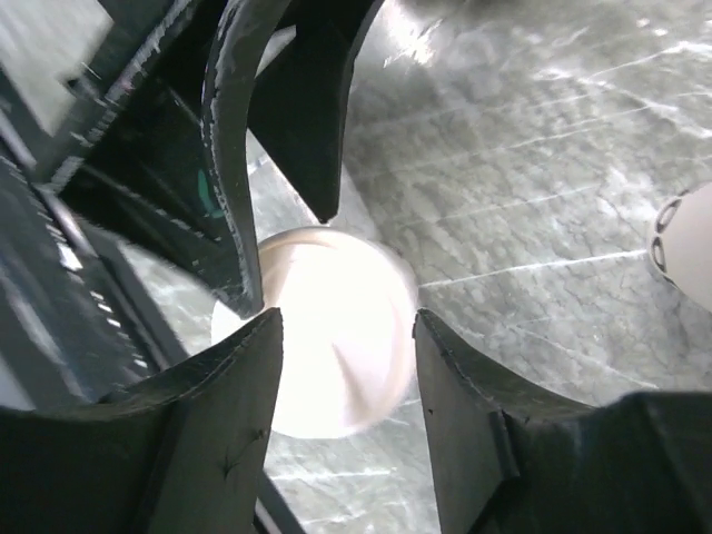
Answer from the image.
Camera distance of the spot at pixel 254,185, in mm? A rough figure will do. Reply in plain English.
It's about 299 mm away.
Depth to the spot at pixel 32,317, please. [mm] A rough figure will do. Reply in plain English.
That's 352 mm.
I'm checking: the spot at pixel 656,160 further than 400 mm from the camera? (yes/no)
No.
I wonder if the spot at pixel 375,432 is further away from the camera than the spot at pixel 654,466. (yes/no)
Yes.
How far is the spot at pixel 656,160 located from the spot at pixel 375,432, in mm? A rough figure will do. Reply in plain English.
roughly 244 mm
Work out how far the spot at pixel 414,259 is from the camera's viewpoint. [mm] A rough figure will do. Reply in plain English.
Maybe 282 mm.
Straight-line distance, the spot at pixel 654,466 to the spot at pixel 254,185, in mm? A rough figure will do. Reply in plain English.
Just about 292 mm.
